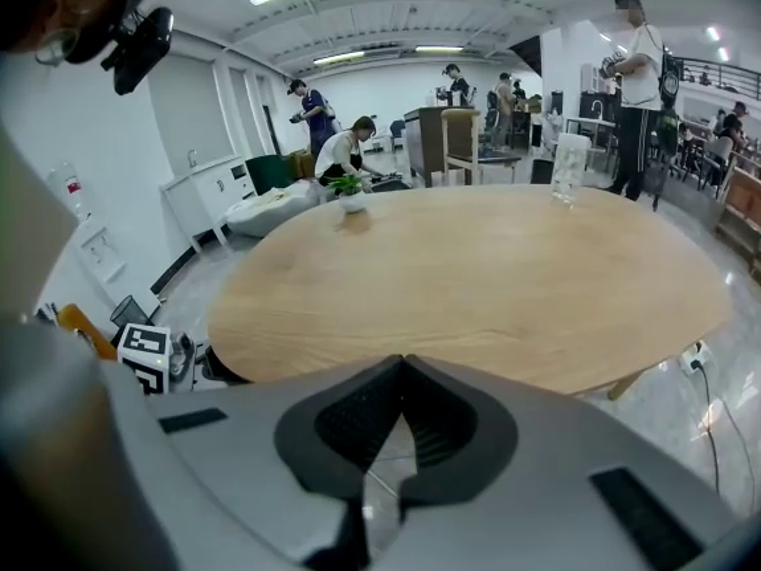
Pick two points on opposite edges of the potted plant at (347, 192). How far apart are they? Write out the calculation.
Physical span ≈ 8.3 cm
Edge pixels: (343, 175), (353, 212)
Span in the image = sqrt((353 - 343)^2 + (212 - 175)^2) = 38 px
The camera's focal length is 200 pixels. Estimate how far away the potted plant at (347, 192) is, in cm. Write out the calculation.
Distance from the camera = focal length * physical span / span in the image = 200 * 8.3 / 38 = 43.7 cm
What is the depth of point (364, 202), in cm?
44.0
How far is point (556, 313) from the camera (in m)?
0.174
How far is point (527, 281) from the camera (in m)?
0.215
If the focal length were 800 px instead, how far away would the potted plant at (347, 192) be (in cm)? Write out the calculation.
Distance from the camera = focal length * physical span / span in the image = 800 * 8.3 / 38 = 174.7 cm
